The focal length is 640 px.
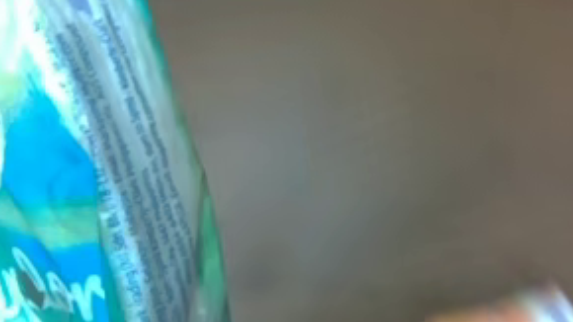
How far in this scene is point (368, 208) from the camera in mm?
387

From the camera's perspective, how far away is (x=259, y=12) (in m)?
0.411

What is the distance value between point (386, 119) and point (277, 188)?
0.076 m

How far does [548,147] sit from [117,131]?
357mm

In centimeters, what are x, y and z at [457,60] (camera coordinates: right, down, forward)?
(9.8, -5.9, 40.3)

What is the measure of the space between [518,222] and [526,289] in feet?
0.121

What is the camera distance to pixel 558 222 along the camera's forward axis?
38.5 cm

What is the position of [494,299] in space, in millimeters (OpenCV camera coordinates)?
(112, 76, 377)

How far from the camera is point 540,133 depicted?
0.395 meters

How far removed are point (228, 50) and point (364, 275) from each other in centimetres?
15.9

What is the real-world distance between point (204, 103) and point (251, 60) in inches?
1.58

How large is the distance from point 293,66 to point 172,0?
9.0 cm

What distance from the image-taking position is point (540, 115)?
39.7cm

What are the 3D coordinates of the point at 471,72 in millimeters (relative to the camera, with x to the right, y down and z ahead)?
(105, -52, 402)

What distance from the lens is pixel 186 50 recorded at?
406 mm

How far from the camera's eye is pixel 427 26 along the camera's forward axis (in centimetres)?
40.8

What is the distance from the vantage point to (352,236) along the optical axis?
38.4cm

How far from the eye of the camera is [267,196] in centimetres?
38.8
